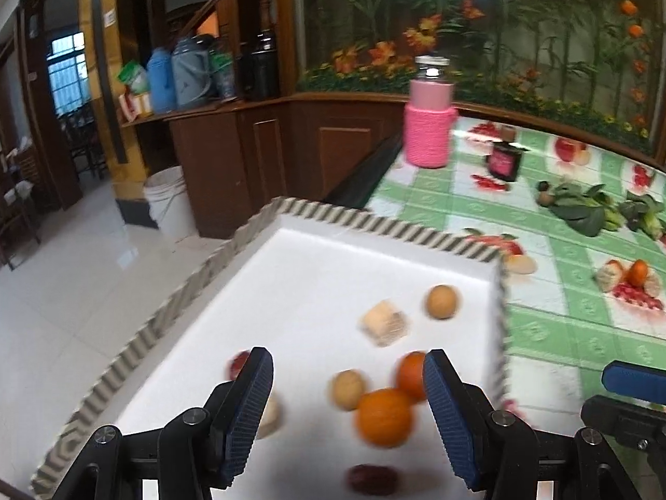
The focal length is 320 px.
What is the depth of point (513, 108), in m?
1.07
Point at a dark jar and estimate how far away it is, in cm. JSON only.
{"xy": [503, 158], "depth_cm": 45.3}
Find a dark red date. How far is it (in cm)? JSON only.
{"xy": [371, 481], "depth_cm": 13.8}
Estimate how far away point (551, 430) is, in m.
0.17
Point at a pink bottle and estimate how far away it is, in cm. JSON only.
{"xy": [428, 117], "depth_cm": 43.9}
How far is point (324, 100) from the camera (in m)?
1.22
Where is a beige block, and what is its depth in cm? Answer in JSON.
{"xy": [386, 325], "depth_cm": 20.9}
